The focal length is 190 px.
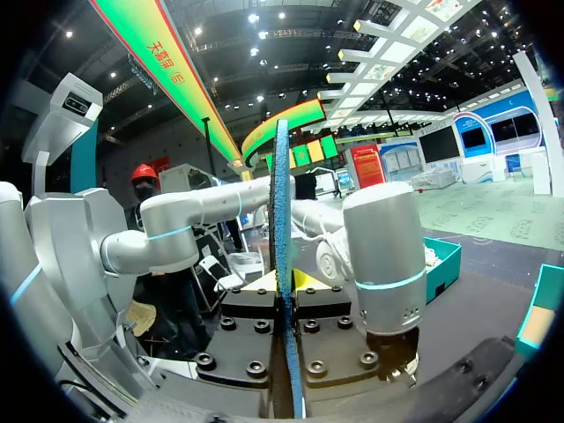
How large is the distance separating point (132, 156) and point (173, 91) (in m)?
3.708

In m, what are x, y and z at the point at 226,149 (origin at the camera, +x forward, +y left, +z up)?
(7.841, 2.640, 2.397)

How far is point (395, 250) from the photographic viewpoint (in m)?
0.162

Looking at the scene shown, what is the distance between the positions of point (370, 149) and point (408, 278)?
328.48 inches

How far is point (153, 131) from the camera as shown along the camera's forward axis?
6326mm

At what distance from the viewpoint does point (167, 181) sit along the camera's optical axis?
4554 mm

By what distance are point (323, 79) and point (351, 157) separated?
353.8 cm

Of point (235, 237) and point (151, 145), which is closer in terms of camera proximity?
point (235, 237)

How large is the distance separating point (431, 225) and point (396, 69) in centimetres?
668.5

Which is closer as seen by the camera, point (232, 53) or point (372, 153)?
point (232, 53)

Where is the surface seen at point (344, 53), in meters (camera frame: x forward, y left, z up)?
(4.733, -2.027, 5.219)

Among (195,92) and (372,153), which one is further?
(372,153)

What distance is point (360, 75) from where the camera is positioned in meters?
5.820

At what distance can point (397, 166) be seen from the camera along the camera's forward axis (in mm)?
7017

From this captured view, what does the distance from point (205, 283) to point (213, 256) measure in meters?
0.479

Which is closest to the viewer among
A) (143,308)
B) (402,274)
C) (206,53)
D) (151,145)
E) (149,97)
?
(402,274)

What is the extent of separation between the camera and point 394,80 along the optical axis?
243.56 inches

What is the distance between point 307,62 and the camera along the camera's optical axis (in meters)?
5.358

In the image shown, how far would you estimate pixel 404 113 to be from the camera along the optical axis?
7565mm

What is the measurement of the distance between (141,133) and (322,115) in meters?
8.115

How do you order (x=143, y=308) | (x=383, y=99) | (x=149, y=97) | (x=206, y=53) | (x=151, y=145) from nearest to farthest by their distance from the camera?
(x=143, y=308) → (x=206, y=53) → (x=149, y=97) → (x=151, y=145) → (x=383, y=99)

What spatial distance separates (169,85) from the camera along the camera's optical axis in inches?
166.42

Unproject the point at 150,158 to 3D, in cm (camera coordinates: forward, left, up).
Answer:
(629.6, 580.4, 191.5)
